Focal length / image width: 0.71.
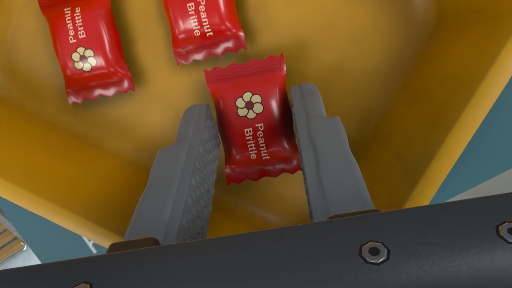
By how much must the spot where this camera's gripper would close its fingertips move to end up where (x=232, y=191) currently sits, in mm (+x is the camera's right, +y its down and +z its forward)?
(-11, 35, 31)

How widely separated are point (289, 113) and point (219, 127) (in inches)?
1.14

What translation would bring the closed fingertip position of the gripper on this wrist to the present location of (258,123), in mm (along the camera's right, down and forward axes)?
(2, 4, -7)

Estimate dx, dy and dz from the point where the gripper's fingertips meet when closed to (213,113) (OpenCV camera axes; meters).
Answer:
(-0.019, -0.003, 0.023)

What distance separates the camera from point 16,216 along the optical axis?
0.655 ft

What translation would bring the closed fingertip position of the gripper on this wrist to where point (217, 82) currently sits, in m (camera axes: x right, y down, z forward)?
(-0.015, -0.013, -0.002)

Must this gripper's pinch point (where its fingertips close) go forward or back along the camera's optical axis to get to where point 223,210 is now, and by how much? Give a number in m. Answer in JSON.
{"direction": "forward", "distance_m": 0.026}

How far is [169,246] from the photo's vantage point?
6.9 cm

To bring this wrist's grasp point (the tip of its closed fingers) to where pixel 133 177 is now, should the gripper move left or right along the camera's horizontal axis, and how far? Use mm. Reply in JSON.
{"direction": "left", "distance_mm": 55}

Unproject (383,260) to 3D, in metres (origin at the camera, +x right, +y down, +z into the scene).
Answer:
(0.020, 0.018, 0.056)

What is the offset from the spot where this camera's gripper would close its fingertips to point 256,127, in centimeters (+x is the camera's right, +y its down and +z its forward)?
(0.1, 0.5, -0.7)

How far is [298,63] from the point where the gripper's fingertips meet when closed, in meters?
0.036

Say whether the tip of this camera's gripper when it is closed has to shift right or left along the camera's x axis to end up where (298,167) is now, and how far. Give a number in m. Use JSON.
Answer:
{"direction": "right", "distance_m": 0.019}

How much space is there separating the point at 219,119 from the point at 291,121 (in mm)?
29

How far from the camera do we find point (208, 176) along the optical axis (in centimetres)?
12.8

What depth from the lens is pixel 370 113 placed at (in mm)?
169

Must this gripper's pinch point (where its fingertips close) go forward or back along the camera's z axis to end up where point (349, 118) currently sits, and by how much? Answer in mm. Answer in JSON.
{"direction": "forward", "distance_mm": 19}

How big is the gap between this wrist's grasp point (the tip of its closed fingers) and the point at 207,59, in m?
0.039

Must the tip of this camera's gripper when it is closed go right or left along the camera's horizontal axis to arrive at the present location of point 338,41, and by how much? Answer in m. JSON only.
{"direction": "right", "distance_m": 0.038}

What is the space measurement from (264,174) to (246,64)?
46 mm
